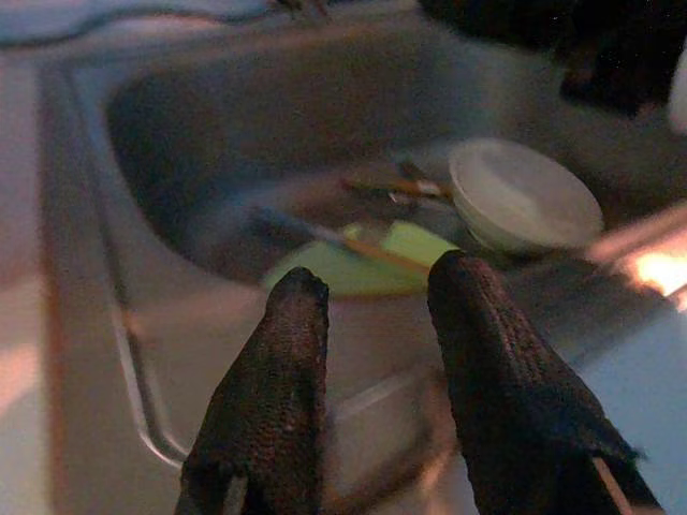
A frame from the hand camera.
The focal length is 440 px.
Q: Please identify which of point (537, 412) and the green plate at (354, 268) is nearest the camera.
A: point (537, 412)
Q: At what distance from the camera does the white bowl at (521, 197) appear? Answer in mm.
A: 459
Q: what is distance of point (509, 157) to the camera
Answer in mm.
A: 506
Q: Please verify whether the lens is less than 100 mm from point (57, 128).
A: No
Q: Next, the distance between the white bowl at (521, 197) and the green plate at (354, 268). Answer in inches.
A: 7.7
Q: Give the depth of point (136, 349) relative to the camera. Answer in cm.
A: 13.6
